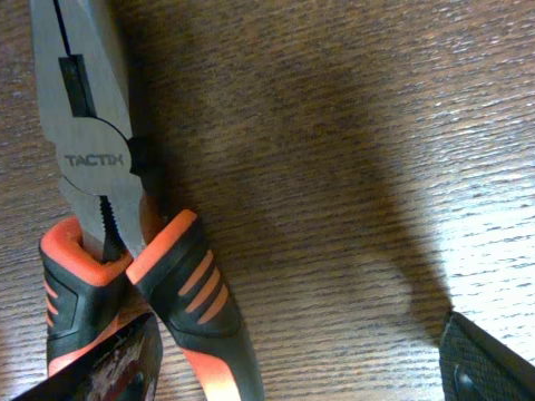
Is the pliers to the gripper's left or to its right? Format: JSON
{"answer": "left"}

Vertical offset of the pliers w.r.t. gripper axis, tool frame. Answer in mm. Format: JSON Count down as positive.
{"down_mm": -27}

